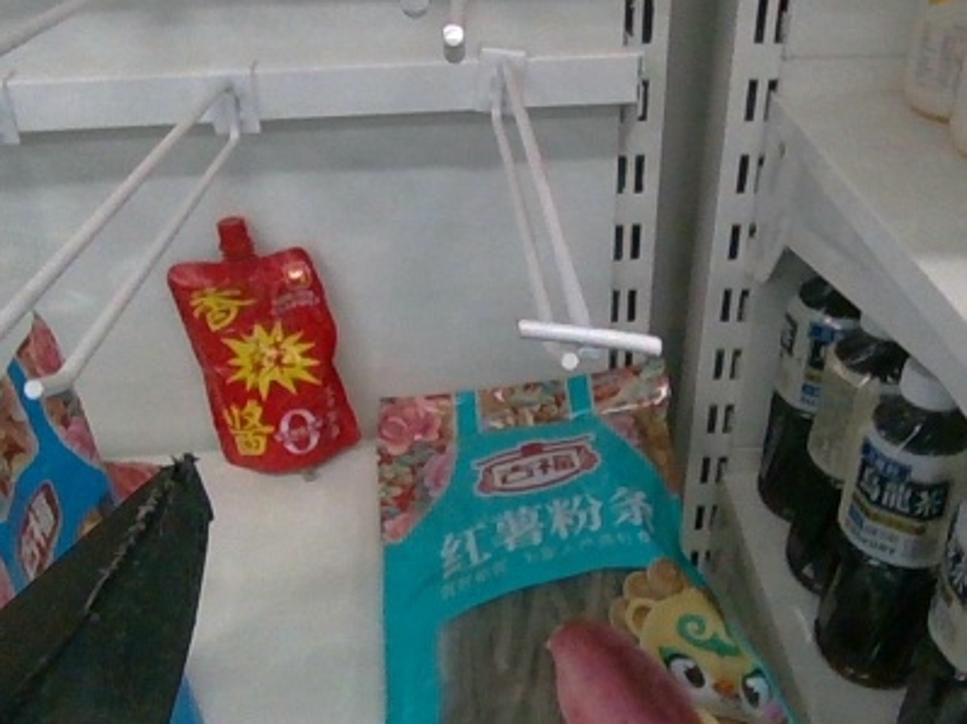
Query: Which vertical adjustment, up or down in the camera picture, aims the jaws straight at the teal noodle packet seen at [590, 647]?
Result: down
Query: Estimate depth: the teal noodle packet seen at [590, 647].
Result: 0.467 m
